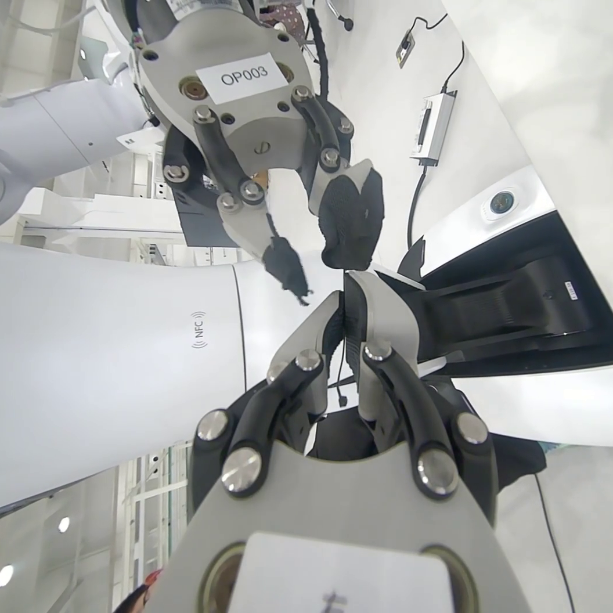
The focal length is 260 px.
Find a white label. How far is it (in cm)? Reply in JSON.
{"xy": [284, 573], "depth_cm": 4.7}
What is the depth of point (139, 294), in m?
0.262
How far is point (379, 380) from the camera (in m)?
0.077
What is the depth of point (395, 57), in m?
1.402
